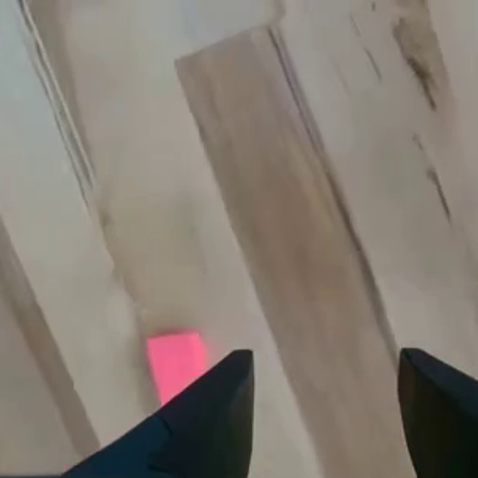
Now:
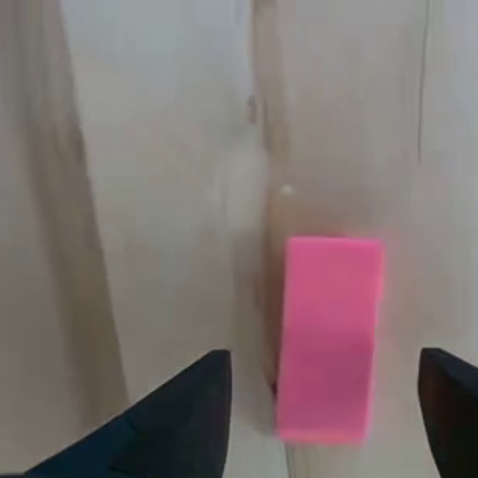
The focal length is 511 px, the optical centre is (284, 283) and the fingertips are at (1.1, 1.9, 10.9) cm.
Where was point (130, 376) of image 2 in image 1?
[97, 430]
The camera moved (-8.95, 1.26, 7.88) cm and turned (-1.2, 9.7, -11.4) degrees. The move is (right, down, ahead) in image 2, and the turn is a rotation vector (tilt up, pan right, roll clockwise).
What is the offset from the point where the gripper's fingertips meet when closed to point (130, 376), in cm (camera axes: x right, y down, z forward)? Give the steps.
In image 1: (97, 430)
Lens distortion: small
Corrected for the turn = (97, 430) rotated by (1.2, -9.7, 11.4) degrees = (-34, 379)
Disparity in x = -34 - 130 = -164 px
Pixels from centre = -34 - 284 = -318 px
Depth = (focal length × move right - pixels from centre × move ahead) / disparity = (511 × (-8.95) - (-318) × 7.88) / (-164) = (-4573.45 - (-2505.84)) / (-164) = -2067.61 / (-164) = 12.6 cm
Right of the camera = (x - centre x) × depth / focal length = (130 - 284) × 12.6 / 511 = -3.8 cm
Down from the camera = (y - centre y) × depth / focal length = (376 - 283) × 12.6 / 511 = 2.3 cm
From the fingertips = (right, down, depth) - fingertips = (-3.8, 2.3, 12.6) - (1.1, 1.9, 10.9) = (-4.9, 0.4, 1.7) cm
Between the fingers? maybe
